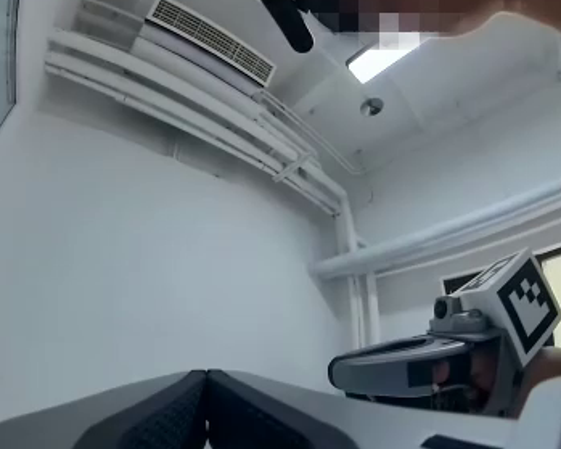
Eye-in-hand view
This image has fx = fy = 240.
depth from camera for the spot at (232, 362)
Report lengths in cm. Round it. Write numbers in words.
One hundred forty-seven centimetres.
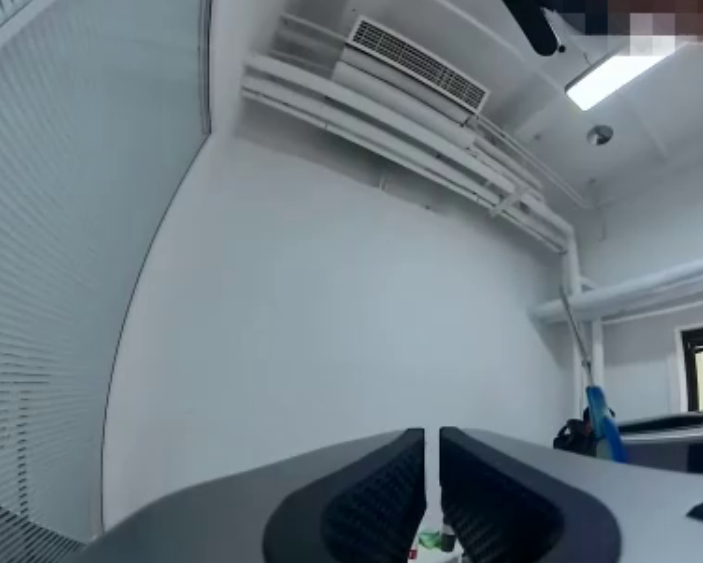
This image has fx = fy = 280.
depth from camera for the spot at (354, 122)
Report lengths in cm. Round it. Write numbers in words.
One hundred sixty-five centimetres.
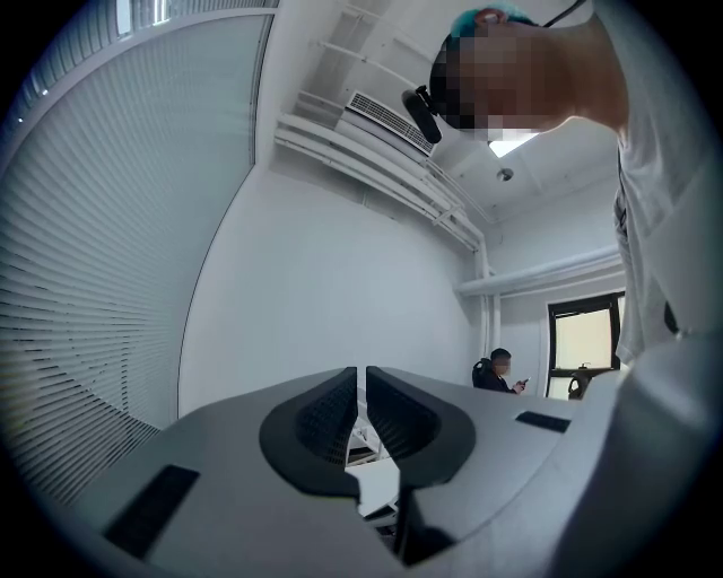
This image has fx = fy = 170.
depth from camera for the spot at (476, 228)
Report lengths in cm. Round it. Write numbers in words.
One hundred ninety-five centimetres.
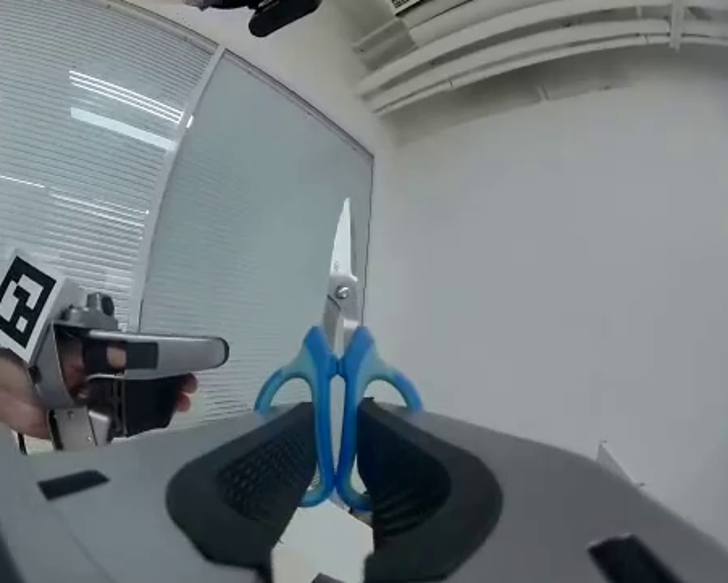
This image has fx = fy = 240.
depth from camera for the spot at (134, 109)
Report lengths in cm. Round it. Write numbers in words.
Forty-eight centimetres.
